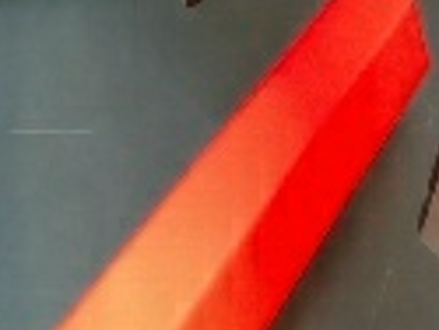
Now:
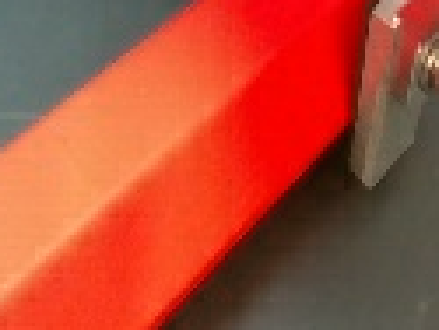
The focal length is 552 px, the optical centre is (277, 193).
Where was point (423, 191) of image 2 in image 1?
[391, 181]
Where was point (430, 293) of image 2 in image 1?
[395, 257]
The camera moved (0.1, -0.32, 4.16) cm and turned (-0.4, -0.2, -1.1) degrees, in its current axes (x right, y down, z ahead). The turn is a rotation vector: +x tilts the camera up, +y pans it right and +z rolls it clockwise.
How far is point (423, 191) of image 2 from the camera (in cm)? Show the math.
In image 1: (391, 181)
Lens distortion: small
With the camera's turn undone = (391, 181) rotated by (0.4, 0.2, 1.1) degrees = (393, 179)
Shift in x = 393 - 423 = -30 px
Pixels from centre = 393 - 277 = 116 px
Depth = (focal length × move right - pixels from centre × move ahead) / shift = (552 × 0.1 - 116 × 4.16) / (-30) = (55.2 - 482.56) / (-30) = -427.36 / (-30) = 14.2 cm
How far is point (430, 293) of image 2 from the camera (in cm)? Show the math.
In image 1: (395, 257)
Lens distortion: small, but non-square pixels can throw off triangulation
Depth ≈ 13.2 cm
